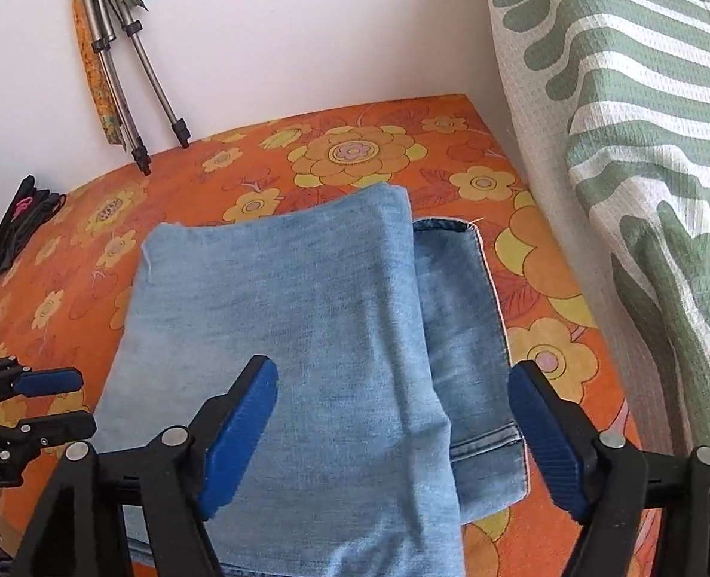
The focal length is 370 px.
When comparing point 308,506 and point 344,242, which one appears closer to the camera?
point 308,506

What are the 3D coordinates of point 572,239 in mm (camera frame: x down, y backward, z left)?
(-43, -291, -198)

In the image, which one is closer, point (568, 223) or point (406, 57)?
point (568, 223)

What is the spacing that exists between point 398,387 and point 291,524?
95 millimetres

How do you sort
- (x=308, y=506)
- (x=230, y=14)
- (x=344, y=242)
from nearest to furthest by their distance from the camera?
(x=308, y=506), (x=344, y=242), (x=230, y=14)

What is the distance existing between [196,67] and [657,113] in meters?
0.663

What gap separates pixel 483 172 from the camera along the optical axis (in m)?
0.370

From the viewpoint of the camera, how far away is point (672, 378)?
0.593ft

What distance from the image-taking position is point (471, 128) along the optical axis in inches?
17.58

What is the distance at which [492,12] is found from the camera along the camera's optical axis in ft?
1.036

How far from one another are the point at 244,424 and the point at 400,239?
0.572 ft

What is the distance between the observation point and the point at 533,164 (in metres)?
0.322

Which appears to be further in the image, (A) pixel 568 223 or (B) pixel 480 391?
(A) pixel 568 223

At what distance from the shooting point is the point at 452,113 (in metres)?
0.486

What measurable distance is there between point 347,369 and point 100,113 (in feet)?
2.165

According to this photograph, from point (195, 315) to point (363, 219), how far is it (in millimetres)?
153

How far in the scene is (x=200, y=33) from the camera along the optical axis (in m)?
0.458

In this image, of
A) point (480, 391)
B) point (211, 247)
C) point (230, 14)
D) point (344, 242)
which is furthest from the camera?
point (230, 14)

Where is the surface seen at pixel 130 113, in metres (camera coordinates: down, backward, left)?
(-0.321, -0.546, 0.439)

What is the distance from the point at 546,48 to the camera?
0.932 feet

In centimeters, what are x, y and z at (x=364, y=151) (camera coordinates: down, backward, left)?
(-17.3, -44.1, -1.0)

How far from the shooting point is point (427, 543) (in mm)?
135

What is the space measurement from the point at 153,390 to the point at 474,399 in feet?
0.737
